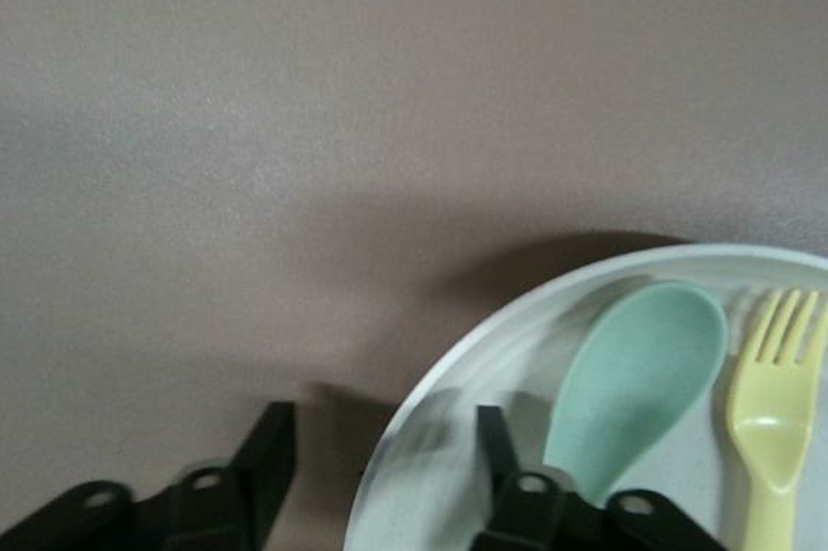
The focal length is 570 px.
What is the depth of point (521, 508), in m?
0.107
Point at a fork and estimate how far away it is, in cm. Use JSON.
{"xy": [774, 381], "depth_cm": 17.3}
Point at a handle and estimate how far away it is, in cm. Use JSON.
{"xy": [771, 511], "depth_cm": 17.5}
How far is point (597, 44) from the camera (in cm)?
17.0
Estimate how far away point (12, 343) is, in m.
0.174
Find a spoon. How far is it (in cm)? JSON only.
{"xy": [652, 352], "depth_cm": 16.6}
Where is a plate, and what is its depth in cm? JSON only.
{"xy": [419, 505], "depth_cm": 17.1}
